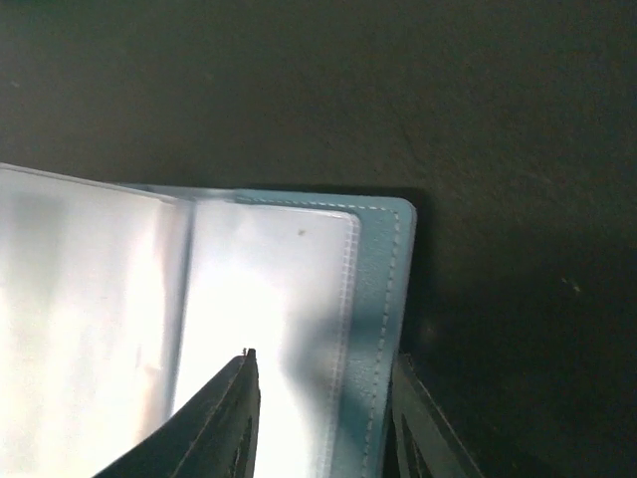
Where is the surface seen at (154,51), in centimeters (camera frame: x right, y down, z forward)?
(-6.4, -7.6, 15.6)

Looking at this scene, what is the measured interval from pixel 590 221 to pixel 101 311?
154mm

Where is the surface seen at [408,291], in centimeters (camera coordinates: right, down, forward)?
(2.6, 1.4, 10.6)

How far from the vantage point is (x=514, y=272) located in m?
0.095

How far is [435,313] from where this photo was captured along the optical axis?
0.336 feet

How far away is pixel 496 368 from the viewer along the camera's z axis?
0.095 meters

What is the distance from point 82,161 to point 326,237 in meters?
0.129

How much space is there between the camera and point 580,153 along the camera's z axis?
90 millimetres

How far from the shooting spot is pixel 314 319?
110 millimetres

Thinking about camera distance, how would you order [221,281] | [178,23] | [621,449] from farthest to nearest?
[178,23] > [221,281] > [621,449]

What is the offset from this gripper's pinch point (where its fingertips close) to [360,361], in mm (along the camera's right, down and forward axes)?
(10, -1, 9)

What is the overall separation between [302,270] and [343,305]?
0.016 metres

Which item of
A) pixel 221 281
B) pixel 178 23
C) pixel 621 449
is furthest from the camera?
pixel 178 23

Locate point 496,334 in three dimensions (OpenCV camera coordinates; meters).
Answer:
(0.045, 0.023, 0.096)

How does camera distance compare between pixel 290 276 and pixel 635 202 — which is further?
pixel 290 276

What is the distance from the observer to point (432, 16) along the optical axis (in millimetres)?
107

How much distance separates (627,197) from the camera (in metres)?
0.086

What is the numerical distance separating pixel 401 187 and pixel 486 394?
0.057 meters

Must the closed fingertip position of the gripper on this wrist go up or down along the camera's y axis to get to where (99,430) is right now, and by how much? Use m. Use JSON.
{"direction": "down", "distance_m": 0.037}

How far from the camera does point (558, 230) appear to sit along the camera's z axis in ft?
0.299

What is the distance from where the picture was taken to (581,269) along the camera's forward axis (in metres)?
0.089

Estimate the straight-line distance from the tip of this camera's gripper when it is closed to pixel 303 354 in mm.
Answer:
17

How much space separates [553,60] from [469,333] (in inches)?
2.76

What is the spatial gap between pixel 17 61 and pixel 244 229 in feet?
0.587

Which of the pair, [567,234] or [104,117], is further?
[104,117]

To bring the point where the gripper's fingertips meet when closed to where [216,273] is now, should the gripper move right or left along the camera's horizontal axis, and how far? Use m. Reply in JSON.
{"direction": "left", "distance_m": 0.035}
